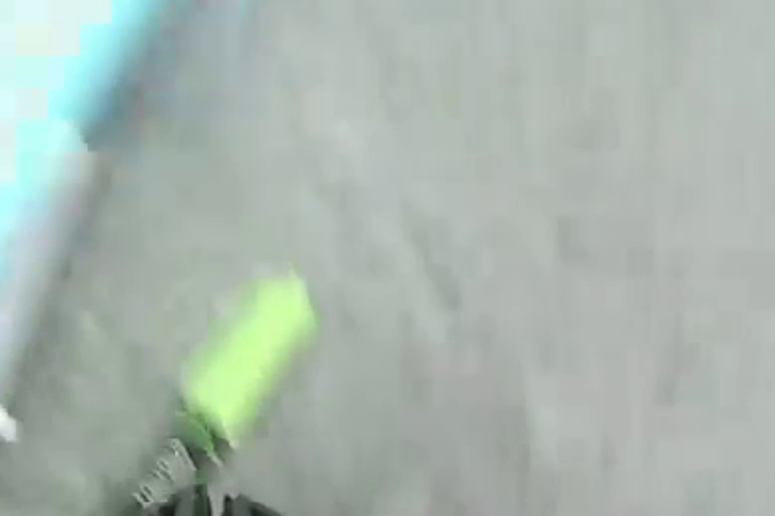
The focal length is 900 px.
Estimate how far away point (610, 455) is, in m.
0.236
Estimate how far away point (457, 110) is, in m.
0.251
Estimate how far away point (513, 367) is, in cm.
23.3
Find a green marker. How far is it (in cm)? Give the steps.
Position in the image: (238, 369)
Edges: (188, 371), (256, 417)
Apparent size = √((256 - 188)² + (417 - 371)²) = 82 px
Actual size ≈ 1.8 cm
Distance from the camera = focal length × actual size / apparent size = 900 × 1.8 / 82 = 19.8 cm
